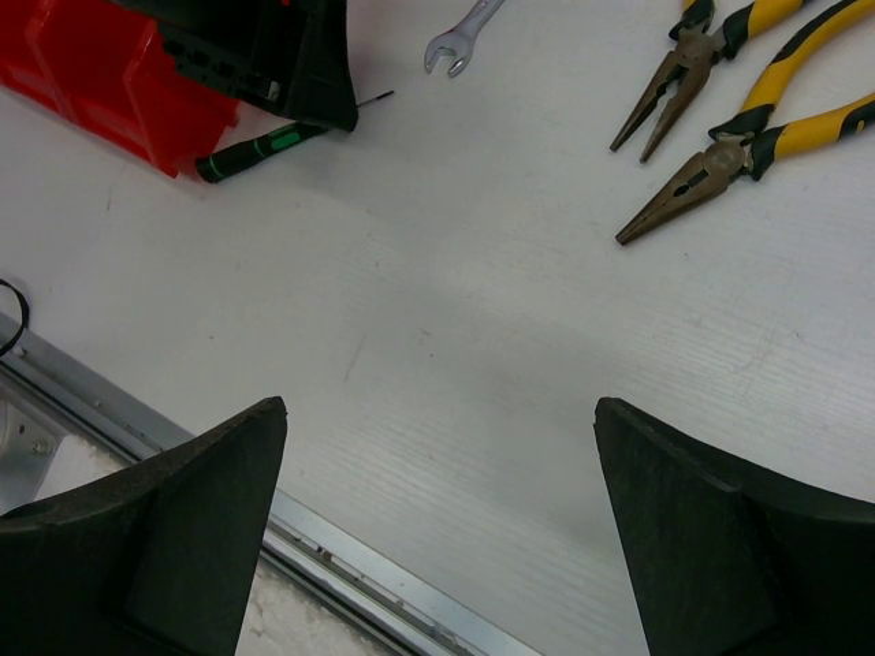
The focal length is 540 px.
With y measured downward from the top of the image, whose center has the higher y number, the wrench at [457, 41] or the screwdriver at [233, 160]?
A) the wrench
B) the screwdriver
B)
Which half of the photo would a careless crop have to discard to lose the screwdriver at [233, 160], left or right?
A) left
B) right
A)
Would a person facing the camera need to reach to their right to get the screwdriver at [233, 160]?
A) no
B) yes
B)
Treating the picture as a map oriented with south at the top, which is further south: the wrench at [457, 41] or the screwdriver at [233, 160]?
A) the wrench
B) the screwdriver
A)
